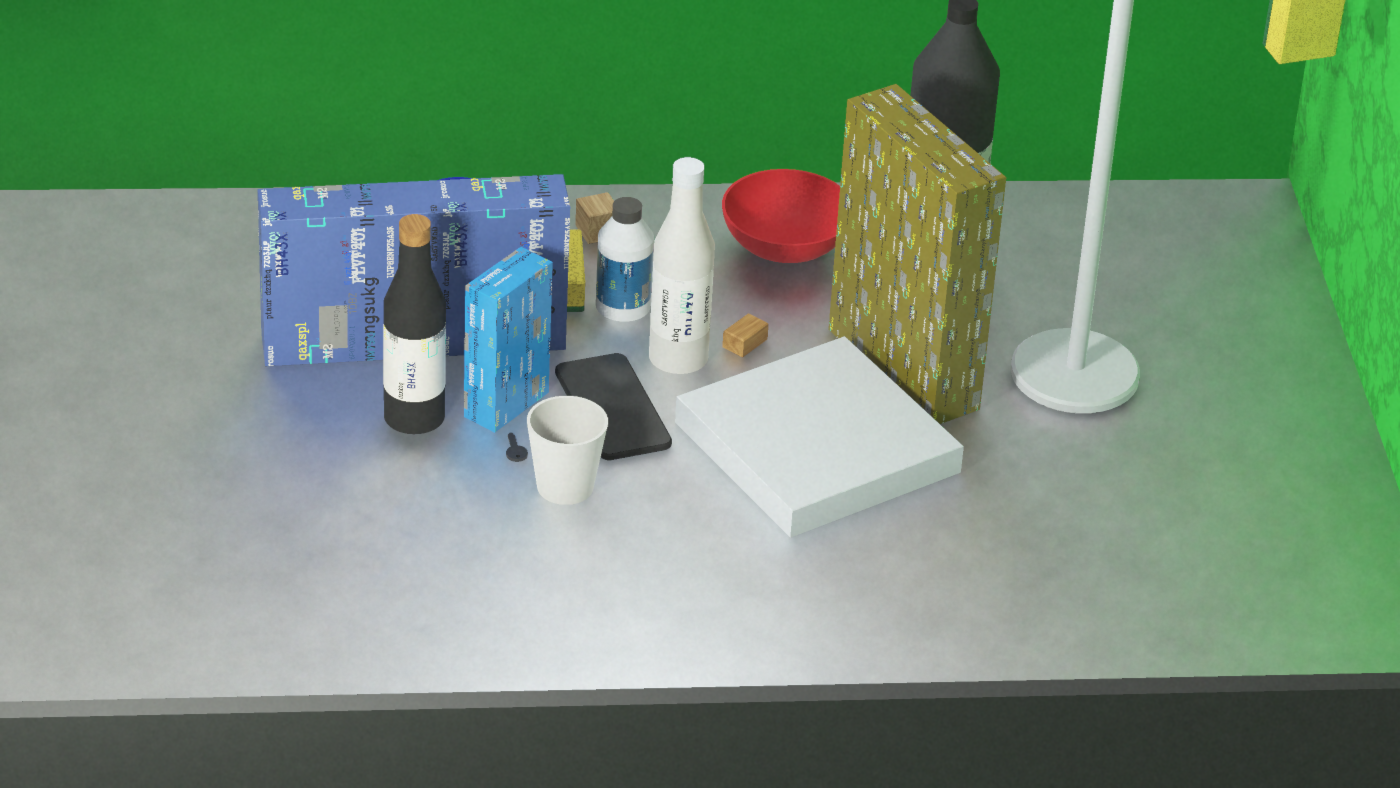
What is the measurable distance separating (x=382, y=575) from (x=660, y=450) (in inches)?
12.84

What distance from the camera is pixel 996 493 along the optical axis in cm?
380.8

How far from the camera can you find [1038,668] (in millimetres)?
3608

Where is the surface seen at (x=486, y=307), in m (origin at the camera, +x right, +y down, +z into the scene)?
(-0.204, -0.083, 3.762)

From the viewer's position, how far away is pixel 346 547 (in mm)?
3699

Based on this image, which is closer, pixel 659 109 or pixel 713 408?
pixel 713 408

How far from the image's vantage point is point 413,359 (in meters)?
3.78

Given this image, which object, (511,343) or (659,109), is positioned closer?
(511,343)

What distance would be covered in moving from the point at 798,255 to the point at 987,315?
0.29 metres

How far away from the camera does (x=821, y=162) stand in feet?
18.12

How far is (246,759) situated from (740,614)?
574 millimetres

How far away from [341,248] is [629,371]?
0.32 metres

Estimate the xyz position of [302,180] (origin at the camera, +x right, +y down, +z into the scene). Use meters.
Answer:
(-0.549, -0.295, 5.429)

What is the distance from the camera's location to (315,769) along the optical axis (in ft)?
10.75

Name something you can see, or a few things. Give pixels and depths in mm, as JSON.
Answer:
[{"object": "key", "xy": [515, 450], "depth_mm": 3820}, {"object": "block", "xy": [745, 335], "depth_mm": 3953}]

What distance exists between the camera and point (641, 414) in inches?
152.24

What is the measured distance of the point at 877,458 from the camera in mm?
3788

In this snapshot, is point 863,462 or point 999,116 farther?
point 999,116
